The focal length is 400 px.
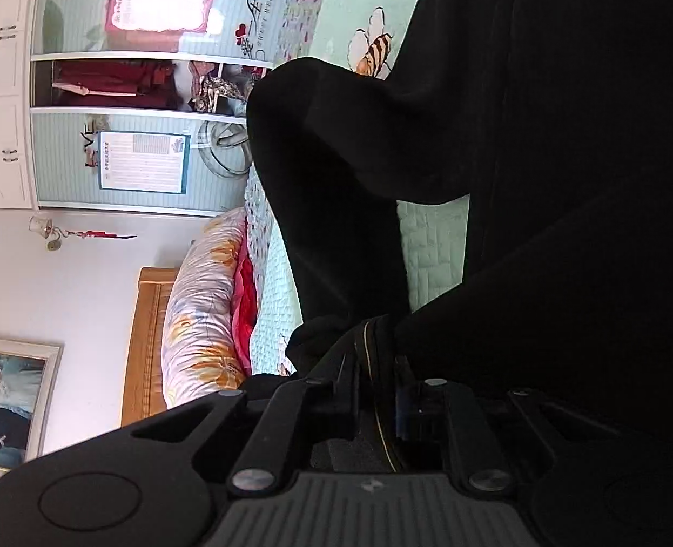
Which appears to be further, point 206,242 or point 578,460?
point 206,242

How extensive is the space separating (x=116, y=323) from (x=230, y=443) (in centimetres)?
200.9

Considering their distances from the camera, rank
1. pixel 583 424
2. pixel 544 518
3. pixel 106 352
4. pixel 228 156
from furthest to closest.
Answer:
pixel 228 156, pixel 106 352, pixel 583 424, pixel 544 518

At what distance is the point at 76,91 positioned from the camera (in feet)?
6.305

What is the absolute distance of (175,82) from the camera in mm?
2157

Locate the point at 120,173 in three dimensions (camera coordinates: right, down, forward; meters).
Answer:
(-1.421, -0.639, 2.293)

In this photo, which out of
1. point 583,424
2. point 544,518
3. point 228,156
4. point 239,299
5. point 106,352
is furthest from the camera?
point 228,156

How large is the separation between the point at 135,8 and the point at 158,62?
413 mm

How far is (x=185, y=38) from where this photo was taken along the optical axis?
73.92 inches

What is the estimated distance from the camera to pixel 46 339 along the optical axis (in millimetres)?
1580

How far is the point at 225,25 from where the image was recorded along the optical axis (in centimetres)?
188.3

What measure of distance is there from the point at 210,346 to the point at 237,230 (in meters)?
0.592

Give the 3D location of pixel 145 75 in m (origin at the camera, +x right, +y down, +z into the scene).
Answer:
(-1.188, -1.181, 2.025)

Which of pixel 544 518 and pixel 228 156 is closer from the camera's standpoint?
pixel 544 518

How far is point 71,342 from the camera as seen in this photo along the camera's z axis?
63.69 inches

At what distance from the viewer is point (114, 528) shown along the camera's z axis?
0.136ft

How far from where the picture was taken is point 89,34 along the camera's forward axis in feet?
5.520

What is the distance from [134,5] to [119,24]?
5.44 inches

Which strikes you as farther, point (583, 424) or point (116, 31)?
point (116, 31)

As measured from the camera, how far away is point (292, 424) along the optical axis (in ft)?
0.247

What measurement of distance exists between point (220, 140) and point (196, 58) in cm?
55.3

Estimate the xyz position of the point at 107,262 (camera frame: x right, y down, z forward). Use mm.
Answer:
(-1328, -60, 2048)

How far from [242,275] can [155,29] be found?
158.9cm
